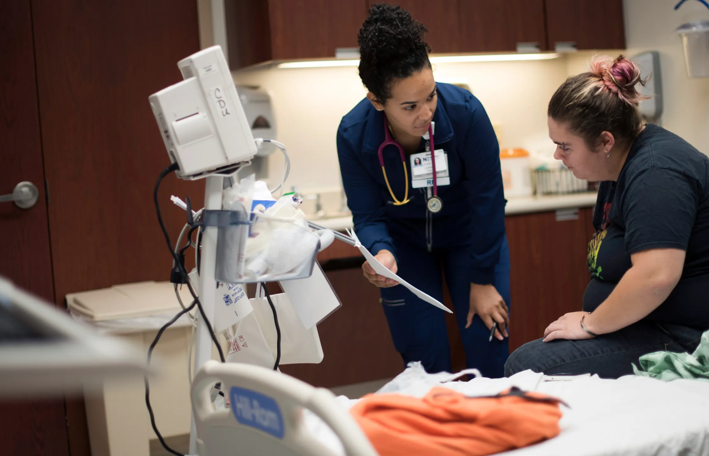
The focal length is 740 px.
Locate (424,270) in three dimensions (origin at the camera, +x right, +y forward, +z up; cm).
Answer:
(21, 222, -13)

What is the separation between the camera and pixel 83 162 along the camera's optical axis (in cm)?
300

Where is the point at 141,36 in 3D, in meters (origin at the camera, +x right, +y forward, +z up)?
(-0.88, 3.07, 0.79)

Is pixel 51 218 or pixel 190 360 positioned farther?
pixel 51 218

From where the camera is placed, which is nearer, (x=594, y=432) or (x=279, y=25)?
(x=594, y=432)

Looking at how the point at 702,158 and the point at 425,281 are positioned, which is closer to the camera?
the point at 702,158

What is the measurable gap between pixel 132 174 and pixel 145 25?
24.4 inches

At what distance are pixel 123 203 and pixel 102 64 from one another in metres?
0.57

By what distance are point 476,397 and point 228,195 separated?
62cm

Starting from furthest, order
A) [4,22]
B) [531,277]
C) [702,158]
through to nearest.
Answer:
1. [531,277]
2. [4,22]
3. [702,158]

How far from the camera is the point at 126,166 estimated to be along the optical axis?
3.06 metres

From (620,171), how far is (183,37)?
6.79 feet

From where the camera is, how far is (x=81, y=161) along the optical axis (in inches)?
118

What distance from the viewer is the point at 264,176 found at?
3.38 meters

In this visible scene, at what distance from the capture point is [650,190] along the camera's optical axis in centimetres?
156

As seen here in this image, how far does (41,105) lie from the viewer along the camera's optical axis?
2.92 m

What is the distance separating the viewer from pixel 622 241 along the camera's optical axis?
1.71m

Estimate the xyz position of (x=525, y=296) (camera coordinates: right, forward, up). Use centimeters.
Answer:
(78, 336, -31)

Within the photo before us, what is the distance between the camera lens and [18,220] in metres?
2.89

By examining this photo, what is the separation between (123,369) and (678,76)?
11.6ft

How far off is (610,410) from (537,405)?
0.18 m

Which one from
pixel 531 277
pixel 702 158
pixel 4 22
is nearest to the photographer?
pixel 702 158

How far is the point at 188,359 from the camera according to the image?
8.67 ft
